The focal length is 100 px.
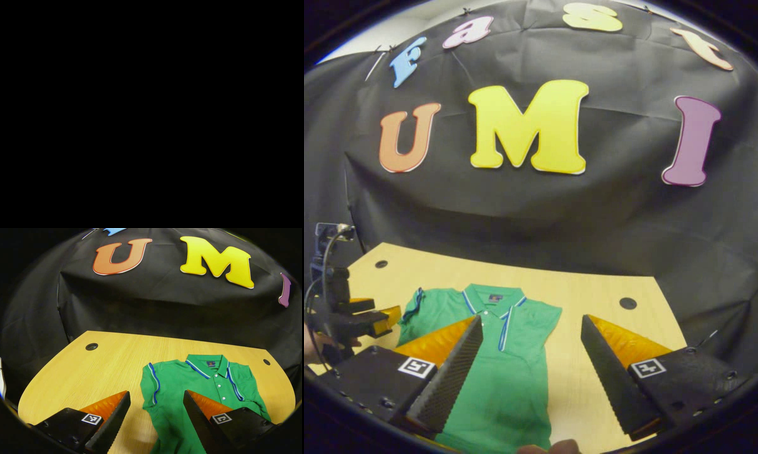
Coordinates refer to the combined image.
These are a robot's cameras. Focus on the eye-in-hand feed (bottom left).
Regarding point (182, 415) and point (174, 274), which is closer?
point (182, 415)

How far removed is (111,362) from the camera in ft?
1.000

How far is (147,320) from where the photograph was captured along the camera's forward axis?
45.9 centimetres

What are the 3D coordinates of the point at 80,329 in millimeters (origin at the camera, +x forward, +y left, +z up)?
(544, 468, 85)

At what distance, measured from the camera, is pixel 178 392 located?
0.698 ft

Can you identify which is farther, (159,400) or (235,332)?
(235,332)

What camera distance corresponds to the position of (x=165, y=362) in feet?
0.984

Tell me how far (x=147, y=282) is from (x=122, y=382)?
418 millimetres

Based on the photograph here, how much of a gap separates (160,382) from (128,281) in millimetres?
448

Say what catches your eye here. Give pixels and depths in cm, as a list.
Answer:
- wooden table (96, 375): 25.1 cm
- green shirt (199, 391): 19.8 cm

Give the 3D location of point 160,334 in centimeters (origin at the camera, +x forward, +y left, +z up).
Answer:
(49.3, -4.7, 3.4)

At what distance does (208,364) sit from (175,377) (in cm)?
12.0

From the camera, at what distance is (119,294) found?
0.396m

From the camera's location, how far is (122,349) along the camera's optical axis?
36.0cm

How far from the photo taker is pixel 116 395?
10.9cm

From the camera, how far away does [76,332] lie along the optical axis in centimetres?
55.6

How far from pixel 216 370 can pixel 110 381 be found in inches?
12.40

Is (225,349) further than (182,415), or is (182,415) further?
(225,349)
